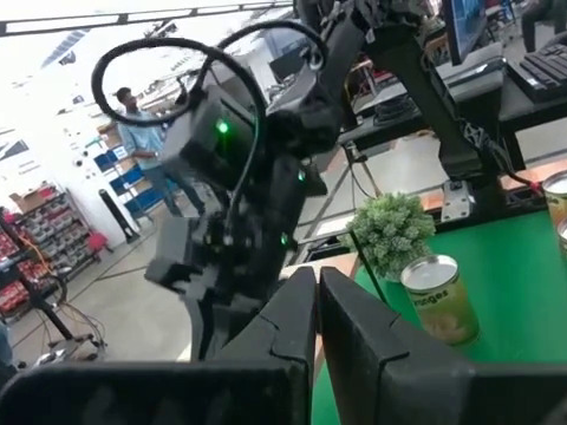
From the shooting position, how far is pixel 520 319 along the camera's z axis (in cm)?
46.1

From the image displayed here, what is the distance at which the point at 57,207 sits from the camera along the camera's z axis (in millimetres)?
5327

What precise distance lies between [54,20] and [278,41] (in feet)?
10.23

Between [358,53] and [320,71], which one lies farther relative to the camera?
[358,53]

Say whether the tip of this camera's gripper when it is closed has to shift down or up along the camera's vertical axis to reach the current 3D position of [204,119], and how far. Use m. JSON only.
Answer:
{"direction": "up", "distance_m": 0.088}

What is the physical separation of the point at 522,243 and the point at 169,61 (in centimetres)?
554.4

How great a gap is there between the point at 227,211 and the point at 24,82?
19.241 feet

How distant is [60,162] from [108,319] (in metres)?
2.75

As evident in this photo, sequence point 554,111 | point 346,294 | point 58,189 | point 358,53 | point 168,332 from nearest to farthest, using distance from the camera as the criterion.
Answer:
point 346,294, point 358,53, point 554,111, point 168,332, point 58,189

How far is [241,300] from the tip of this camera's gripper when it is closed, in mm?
197

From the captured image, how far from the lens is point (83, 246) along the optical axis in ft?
18.06

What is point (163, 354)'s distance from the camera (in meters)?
2.60

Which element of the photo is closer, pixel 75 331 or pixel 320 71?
pixel 320 71

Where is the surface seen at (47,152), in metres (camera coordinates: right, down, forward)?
(-3.211, -0.813, 5.165)

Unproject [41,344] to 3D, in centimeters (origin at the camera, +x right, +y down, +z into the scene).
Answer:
(-226.0, 123.1, 352.3)

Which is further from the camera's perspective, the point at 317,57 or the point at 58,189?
the point at 58,189

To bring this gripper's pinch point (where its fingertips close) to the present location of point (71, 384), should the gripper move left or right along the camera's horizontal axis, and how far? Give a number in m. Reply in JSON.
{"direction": "left", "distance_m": 0.029}

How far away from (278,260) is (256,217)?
0.04 m

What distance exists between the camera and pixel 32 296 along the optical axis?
9.850 ft

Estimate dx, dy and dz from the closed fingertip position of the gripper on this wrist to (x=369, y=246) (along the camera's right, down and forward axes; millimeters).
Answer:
(122, 32, 479)

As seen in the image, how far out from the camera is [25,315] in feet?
14.05

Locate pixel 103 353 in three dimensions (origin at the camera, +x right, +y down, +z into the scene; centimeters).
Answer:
(-144.9, 113.4, 303.8)

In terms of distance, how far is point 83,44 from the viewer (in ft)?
17.16

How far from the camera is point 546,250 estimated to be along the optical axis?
0.55 m

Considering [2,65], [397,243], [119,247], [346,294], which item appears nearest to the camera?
[346,294]

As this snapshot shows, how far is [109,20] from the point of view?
11.526ft

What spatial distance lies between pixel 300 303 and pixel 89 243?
6177 mm
